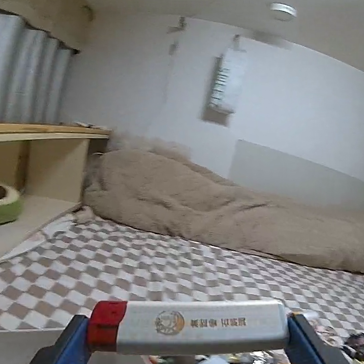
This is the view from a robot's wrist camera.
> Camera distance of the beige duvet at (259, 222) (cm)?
106.9 cm.
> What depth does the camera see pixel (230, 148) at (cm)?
132.1 cm.
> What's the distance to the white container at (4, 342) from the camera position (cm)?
22.9 cm.
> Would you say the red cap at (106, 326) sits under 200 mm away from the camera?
Yes.
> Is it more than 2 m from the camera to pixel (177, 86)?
No.
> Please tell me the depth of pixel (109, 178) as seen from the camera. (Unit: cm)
104.0 cm.
